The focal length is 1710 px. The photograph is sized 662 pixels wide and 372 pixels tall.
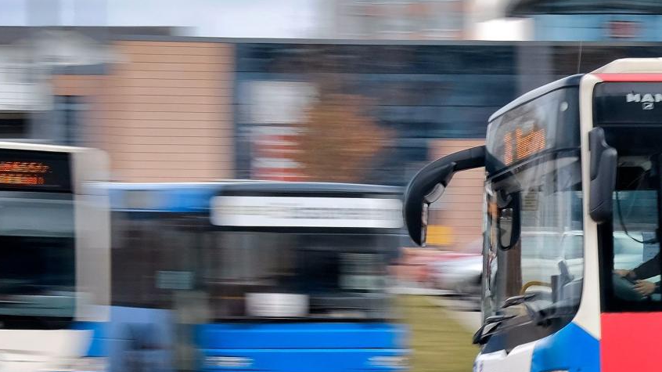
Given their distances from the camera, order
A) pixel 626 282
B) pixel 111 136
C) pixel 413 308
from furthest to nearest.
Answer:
pixel 111 136
pixel 413 308
pixel 626 282

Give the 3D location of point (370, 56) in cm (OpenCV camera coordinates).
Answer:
(134, -439, 5845)

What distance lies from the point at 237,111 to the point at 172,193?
123 feet

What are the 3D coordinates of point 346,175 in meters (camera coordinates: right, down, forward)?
(0.49, -0.35, 55.20)

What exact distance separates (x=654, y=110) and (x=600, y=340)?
5.52 feet

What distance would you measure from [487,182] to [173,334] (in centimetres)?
906

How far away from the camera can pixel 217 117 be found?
59182 millimetres

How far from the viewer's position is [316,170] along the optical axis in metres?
55.3

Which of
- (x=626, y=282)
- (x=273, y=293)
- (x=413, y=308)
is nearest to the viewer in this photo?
(x=626, y=282)

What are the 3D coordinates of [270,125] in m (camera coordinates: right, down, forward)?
(-2.07, -2.07, 59.15)

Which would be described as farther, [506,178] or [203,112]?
[203,112]

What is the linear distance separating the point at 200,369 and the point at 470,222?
36.2 m

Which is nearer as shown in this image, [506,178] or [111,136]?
[506,178]

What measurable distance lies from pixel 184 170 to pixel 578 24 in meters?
15.2

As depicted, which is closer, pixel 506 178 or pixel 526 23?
pixel 506 178

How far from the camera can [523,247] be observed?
12467mm

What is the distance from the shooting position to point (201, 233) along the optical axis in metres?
21.3

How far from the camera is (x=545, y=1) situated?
6247 centimetres

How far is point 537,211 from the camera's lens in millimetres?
12325

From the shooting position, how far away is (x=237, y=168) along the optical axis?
58945 millimetres

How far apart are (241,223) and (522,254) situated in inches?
357

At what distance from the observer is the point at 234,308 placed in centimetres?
2104

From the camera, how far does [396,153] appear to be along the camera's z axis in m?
58.3
